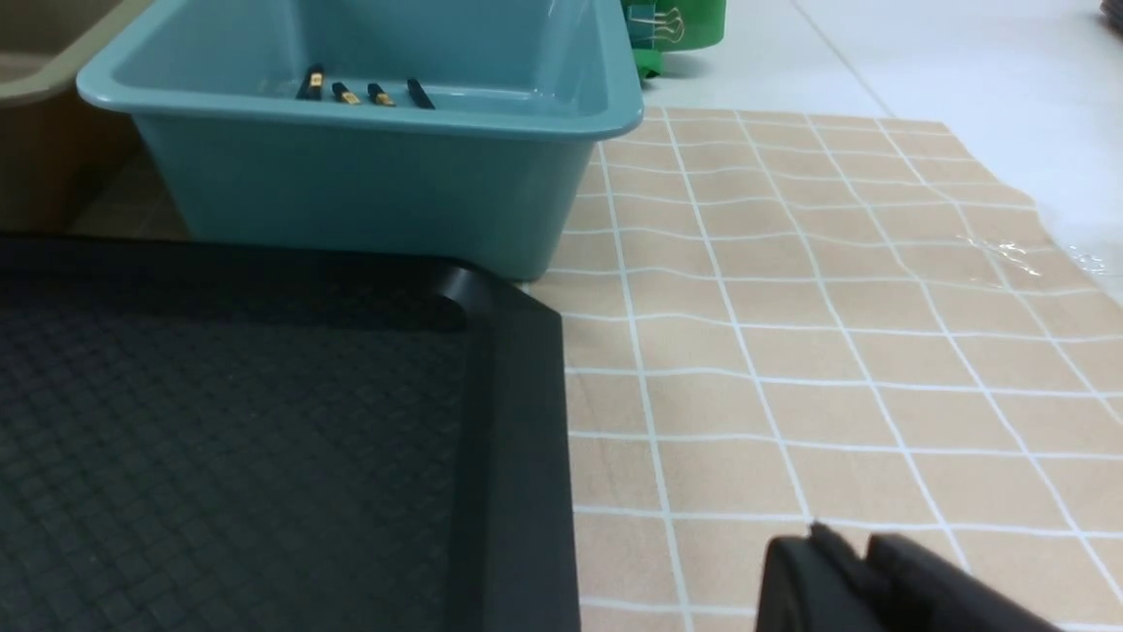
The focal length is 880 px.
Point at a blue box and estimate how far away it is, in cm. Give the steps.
Location: (447, 182)
Opposite edges: (144, 139), (603, 139)
Size in pixels = 603 − 144 = 459 px
Actual size ≈ 19.3 cm
Distance = focal length × actual size / size in pixels = 880 × 19.3 / 459 = 37.0 cm
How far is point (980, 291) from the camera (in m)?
0.452
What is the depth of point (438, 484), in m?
0.320
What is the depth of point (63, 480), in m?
0.312
